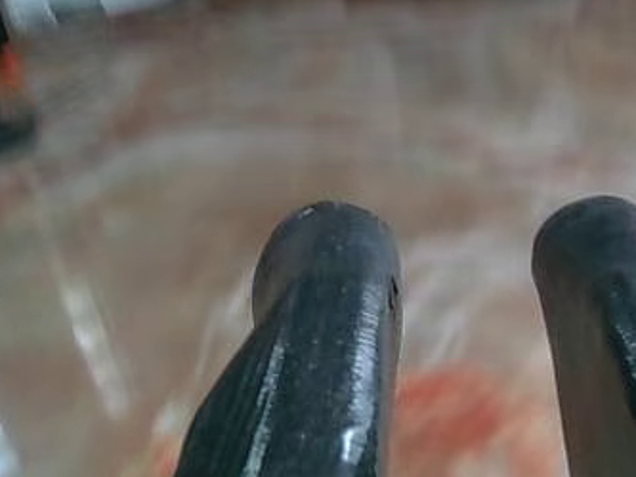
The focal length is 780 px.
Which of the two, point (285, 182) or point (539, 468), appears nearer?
point (539, 468)

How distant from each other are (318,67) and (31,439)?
0.993 feet

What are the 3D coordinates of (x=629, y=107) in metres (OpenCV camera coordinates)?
(0.159, -0.067, 0.381)

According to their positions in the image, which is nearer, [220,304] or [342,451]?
[342,451]

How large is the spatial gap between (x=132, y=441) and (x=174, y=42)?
0.39 meters

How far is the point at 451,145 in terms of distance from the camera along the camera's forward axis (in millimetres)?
362

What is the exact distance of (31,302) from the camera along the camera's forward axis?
298mm

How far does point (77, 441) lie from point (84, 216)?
5.44 inches

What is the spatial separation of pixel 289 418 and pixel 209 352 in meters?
0.20

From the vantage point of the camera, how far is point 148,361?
0.26m

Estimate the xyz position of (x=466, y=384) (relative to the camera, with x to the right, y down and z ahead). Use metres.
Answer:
(0.043, 0.042, 0.223)

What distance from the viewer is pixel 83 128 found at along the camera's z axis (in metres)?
0.43

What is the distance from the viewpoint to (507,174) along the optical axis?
32.9 cm

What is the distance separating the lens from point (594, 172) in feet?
1.06

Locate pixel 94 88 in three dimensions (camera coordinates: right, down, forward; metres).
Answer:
(-0.135, -0.092, 0.490)

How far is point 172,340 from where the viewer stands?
0.27 metres

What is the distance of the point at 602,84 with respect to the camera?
41.0cm

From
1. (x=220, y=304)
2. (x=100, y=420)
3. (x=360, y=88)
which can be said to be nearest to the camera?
(x=100, y=420)

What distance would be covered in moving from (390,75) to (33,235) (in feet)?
0.71

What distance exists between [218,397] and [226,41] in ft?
1.67

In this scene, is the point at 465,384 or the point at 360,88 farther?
the point at 360,88

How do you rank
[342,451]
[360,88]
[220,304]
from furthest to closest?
[360,88], [220,304], [342,451]

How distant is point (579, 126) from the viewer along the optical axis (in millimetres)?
365
